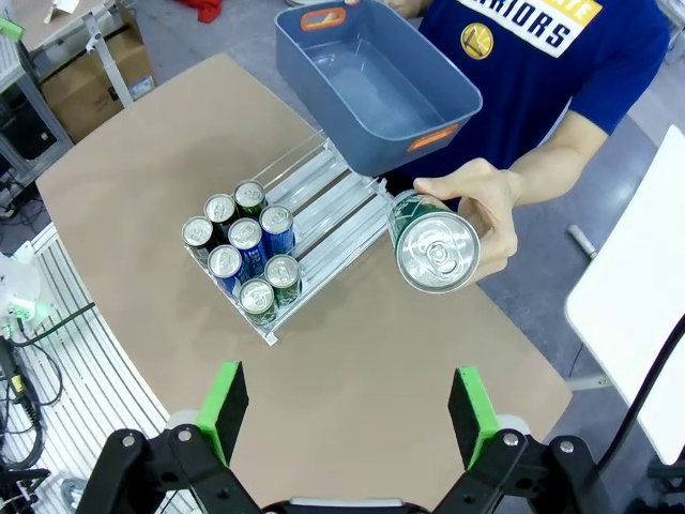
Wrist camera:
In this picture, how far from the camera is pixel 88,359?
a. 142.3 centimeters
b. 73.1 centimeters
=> b
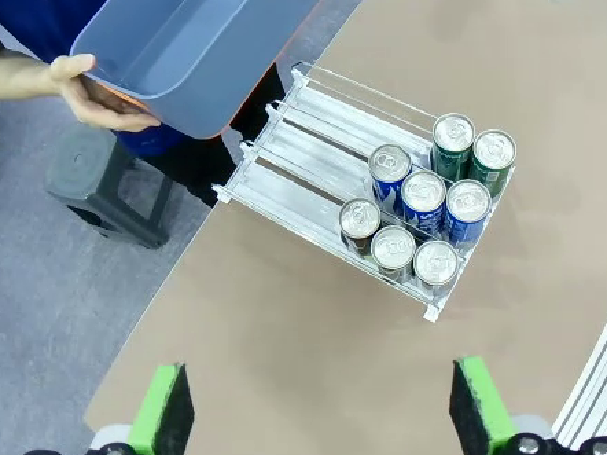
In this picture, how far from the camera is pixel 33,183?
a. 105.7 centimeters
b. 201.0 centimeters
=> b
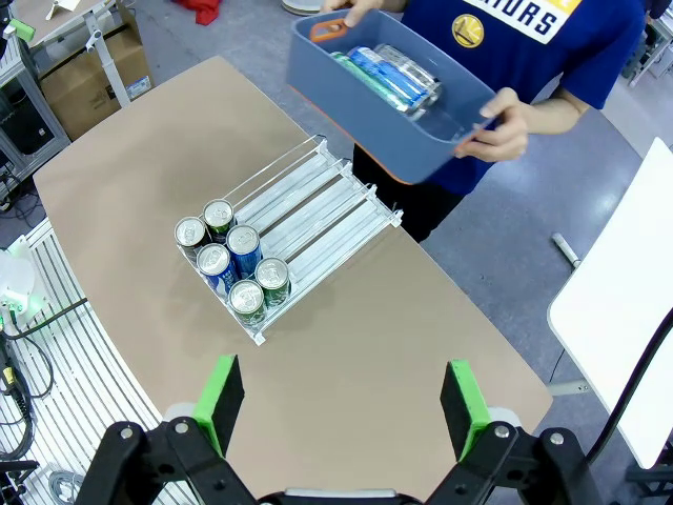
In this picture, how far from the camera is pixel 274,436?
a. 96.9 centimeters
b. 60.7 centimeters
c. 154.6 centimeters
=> b
